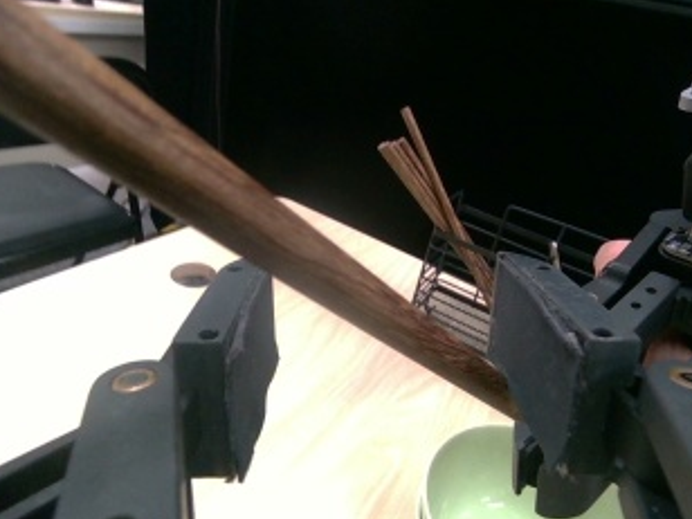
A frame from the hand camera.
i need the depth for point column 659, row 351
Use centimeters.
Roughly 18.2 cm

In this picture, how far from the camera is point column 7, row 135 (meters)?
Roughly 0.810 m

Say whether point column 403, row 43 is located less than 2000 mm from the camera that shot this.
Yep

